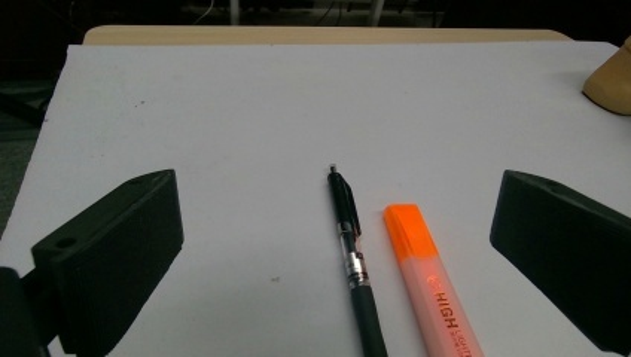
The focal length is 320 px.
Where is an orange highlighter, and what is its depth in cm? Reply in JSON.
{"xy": [450, 339], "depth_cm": 16.0}
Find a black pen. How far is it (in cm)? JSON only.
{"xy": [369, 316], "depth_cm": 16.6}
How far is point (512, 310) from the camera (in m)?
0.19
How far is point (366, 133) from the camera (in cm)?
28.5
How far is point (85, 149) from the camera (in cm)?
22.5
